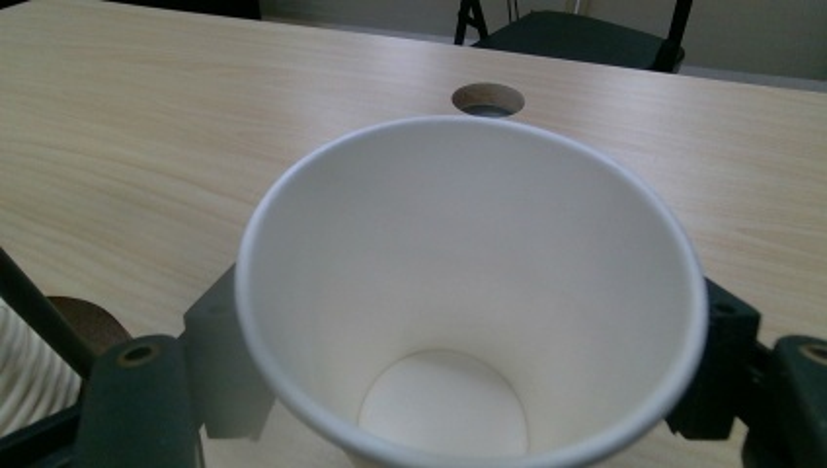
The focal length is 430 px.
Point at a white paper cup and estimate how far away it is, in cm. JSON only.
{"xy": [469, 293], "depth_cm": 11.0}
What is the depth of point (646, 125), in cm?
26.3
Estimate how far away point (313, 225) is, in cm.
8.0
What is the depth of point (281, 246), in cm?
7.3
